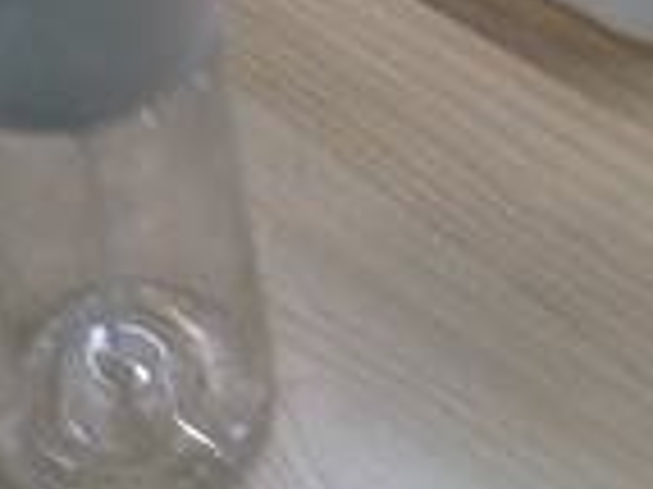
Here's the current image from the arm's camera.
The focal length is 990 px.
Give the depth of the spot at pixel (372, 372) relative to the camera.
Close to 222 millimeters.

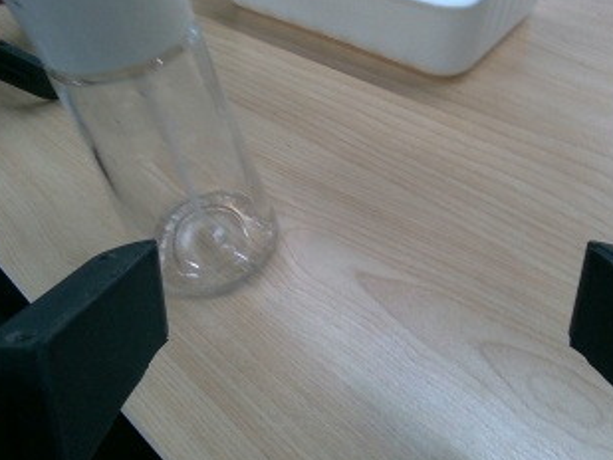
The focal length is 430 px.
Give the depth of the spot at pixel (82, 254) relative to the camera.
Close to 212 millimeters.

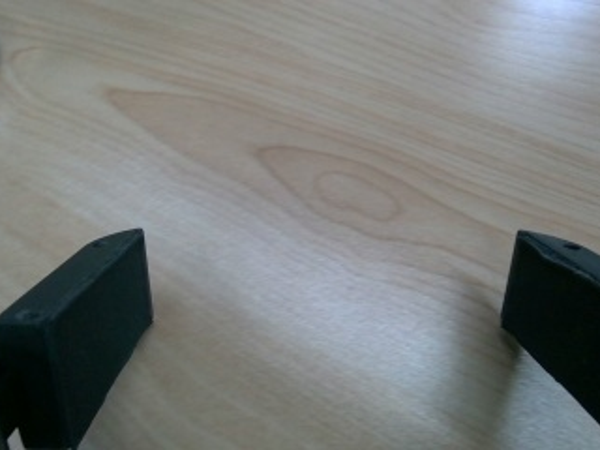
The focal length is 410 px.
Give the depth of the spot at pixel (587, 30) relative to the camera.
Close to 153 millimeters.

